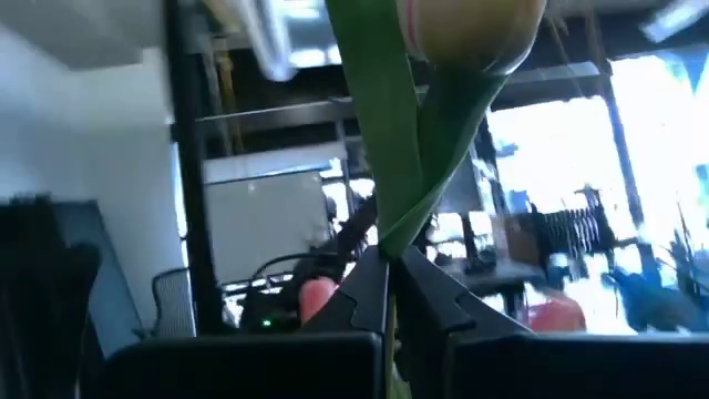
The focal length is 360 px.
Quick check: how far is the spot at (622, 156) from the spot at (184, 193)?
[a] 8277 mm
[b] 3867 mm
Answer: b
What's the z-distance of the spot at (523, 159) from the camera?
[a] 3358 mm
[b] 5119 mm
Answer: a
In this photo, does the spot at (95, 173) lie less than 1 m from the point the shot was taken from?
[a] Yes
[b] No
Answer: b
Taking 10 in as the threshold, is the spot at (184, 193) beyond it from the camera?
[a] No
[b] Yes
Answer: b
